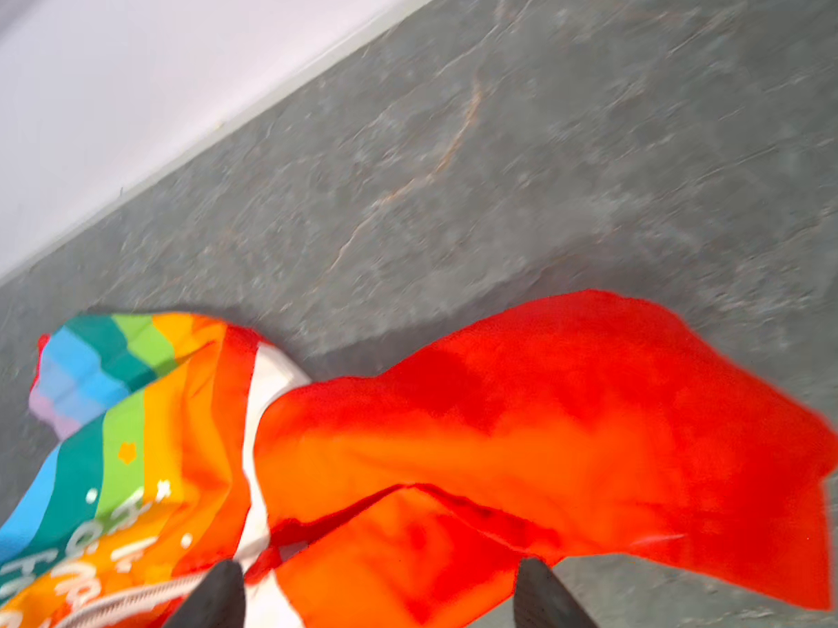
Should the hand be moved left or right to match up with the white zipper seen at (x=109, y=613)?
Left
The white zipper seen at (x=109, y=613): how far in front of the fingers, along the direction the hand points?
13.4 cm
